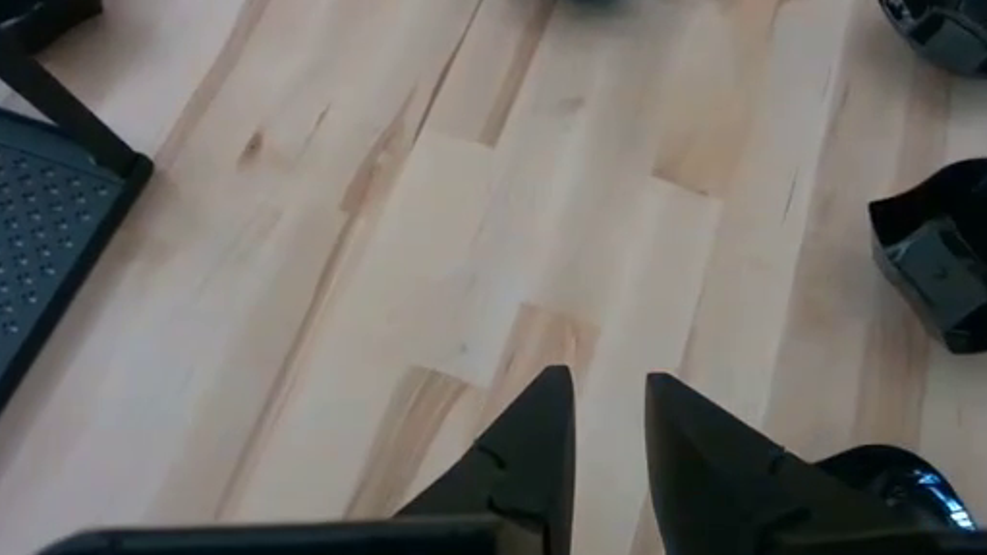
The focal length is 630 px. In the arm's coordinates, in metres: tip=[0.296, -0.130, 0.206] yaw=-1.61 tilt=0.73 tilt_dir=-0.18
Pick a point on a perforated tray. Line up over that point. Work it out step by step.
Perforated tray: pixel (33, 205)
Where the gripper would land: (531, 482)
Offset right in the image ≈ -0.264 m
Offset up in the image ≈ 0.137 m
Image right, in the arm's axes = (cos(yaw), sin(yaw)) = (cos(-1.61), sin(-1.61)) = (-0.039, -0.999)
Image up, in the arm's axes = (-sin(yaw), cos(yaw)) = (0.999, -0.039)
Move = offset right · image right + offset up · image up = -0.264 · (-0.039, -0.999) + 0.137 · (0.999, -0.039) = (0.147, 0.258) m
Goal = tip + move = (0.296, -0.130) + (0.147, 0.258) = (0.443, 0.128) m
Length of the move = √(0.147² + 0.258²) = 0.297 m
Lined up before the move (within 0.02 m)? 0.297 ≥ 0.02, so no
